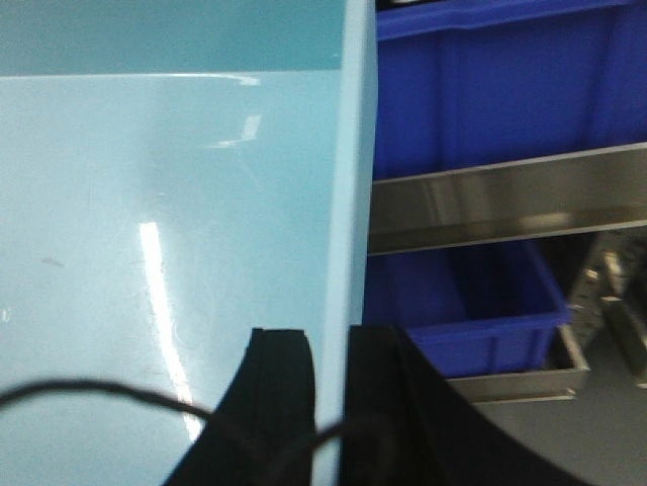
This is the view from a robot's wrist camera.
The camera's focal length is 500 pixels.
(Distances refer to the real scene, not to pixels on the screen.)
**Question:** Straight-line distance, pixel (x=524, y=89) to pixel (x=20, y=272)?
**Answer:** ~0.389 meters

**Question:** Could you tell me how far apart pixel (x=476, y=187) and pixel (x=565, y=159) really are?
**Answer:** ~0.080 meters

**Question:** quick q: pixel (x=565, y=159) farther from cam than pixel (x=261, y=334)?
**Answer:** yes

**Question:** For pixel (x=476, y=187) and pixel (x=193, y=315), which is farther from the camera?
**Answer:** pixel (x=476, y=187)

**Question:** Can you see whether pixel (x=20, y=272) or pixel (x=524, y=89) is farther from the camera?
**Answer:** pixel (x=524, y=89)

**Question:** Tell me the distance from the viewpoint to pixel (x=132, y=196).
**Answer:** ~0.219 meters

